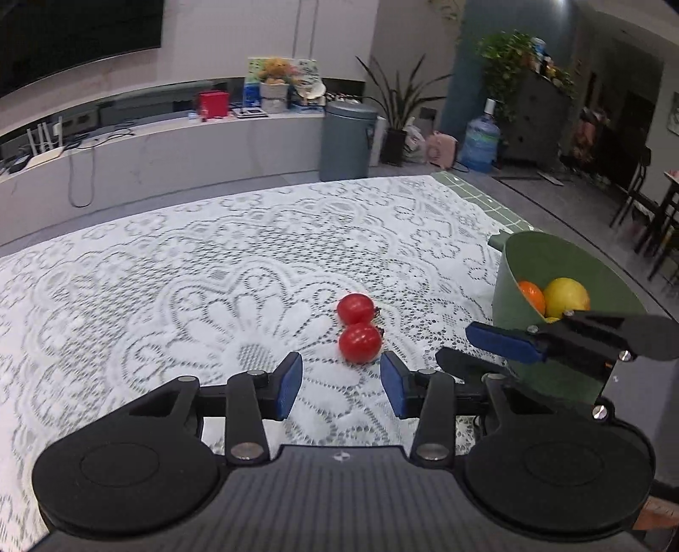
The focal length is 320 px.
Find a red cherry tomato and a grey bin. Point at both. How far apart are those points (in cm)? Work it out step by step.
Red cherry tomato: pixel (361, 340), depth ≈ 23.4 cm
Grey bin: pixel (350, 123), depth ≈ 131.4 cm
Gap in the image plane ≈ 77.5 cm
Depth gap = 131.4 - 23.4 = 108.0 cm
Total distance = sqrt(gap in the image plane^2 + depth gap^2) = sqrt(77.5^2 + 108.0^2) = 132.9 cm
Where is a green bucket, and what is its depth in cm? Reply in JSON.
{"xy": [538, 257], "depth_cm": 30.3}
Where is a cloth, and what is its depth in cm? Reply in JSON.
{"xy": [211, 290], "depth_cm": 28.1}
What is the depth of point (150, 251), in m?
0.315
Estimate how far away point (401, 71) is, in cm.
172.5
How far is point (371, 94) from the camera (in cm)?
173.5
